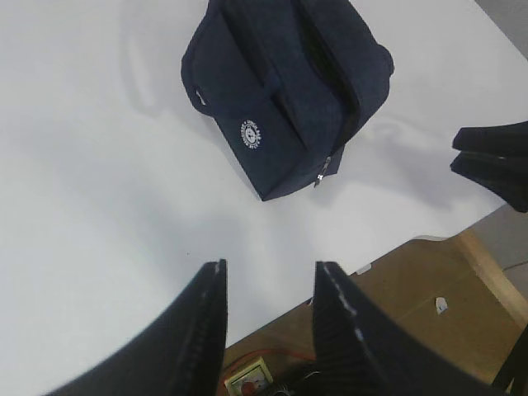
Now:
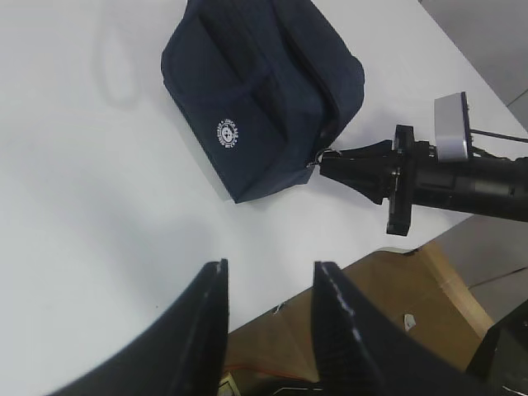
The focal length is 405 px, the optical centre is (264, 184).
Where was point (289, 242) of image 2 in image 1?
[319, 235]
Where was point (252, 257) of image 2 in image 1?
[282, 251]
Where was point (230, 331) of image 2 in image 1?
[264, 324]
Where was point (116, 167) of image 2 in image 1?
[147, 166]
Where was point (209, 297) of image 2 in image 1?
on the gripper
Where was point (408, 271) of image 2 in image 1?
[439, 254]
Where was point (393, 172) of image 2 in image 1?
moved
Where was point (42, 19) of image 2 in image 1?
[68, 22]
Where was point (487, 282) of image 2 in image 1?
[523, 264]
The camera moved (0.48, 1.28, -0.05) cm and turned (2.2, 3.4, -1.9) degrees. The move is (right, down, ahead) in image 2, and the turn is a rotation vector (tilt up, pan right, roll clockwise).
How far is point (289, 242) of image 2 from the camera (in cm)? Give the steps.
Same point in image 1: (319, 235)
Lens distortion: small
Without the rotation = (319, 235) rotated by (-2.2, -3.4, 1.9) degrees = (293, 252)
Shift in y = 252 - 242 = 10 px
Pixels from centre = 252 - 184 = 68 px
Depth = (focal length * move down - pixels from centre * move ahead) / shift = (405 * 1.28 - 68 * (-0.05)) / 10 = (518.4 - (-3.4)) / 10 = 521.8 / 10 = 52.2 cm
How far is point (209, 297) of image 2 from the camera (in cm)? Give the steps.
Same point in image 1: it moves with the camera, so can't triangulate
Depth by eye ≈ 9.4 cm
